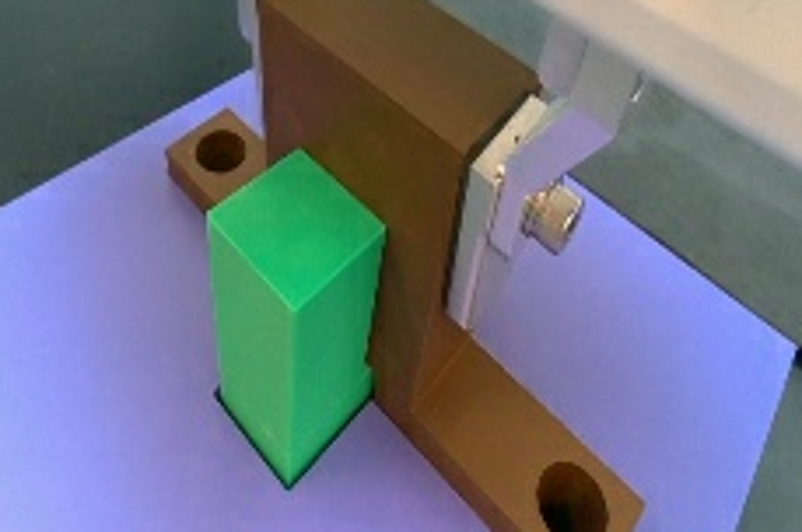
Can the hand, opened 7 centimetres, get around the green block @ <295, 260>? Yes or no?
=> Yes
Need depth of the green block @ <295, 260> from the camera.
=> Maybe 4.8 inches.
